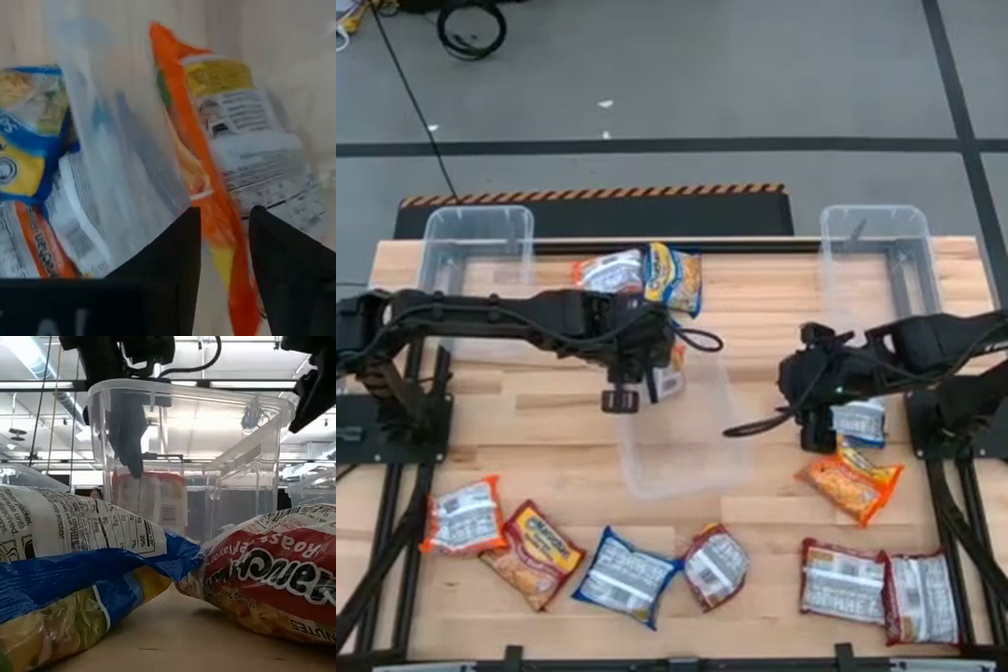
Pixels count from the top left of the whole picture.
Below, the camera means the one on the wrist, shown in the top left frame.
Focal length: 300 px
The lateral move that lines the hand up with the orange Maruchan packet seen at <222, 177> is three millimetres to the left.
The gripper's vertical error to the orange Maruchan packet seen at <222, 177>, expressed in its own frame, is sixteen millimetres up.
